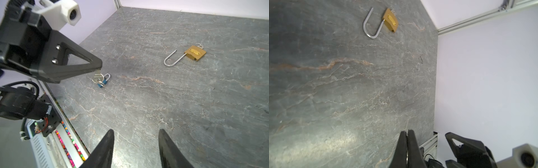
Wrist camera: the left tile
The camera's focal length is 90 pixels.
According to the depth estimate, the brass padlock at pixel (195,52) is 34 centimetres from the camera.
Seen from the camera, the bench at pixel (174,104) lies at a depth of 29 centimetres.
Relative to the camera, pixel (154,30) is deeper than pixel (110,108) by 15 centimetres.
